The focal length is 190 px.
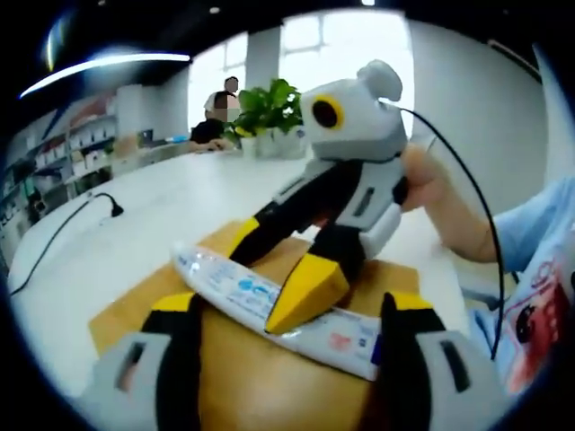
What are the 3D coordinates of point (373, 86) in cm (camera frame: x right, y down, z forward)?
(5.7, -9.0, 10.3)

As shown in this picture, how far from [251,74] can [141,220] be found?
9.645 feet

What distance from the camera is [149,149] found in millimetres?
2065

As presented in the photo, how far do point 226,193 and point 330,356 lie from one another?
369 mm

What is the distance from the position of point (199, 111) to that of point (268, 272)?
4.055 meters

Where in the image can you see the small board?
[127, 314]

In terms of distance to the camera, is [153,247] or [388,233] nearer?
[388,233]

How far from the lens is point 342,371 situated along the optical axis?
0.075 m

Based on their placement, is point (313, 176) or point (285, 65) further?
point (285, 65)

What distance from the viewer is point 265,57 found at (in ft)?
6.698

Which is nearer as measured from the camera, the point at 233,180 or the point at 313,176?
the point at 313,176

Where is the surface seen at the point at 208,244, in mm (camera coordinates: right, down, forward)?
(-86, 32, 177)

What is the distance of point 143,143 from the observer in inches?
91.11

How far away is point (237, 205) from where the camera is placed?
33.1 cm

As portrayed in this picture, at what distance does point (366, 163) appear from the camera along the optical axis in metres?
0.128

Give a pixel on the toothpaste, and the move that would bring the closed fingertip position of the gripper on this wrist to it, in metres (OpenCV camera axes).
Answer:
(248, 294), offset (-0.025, -0.001, -0.018)

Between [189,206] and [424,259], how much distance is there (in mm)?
395

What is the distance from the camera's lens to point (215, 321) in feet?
0.332

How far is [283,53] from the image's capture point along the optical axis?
194.7 centimetres
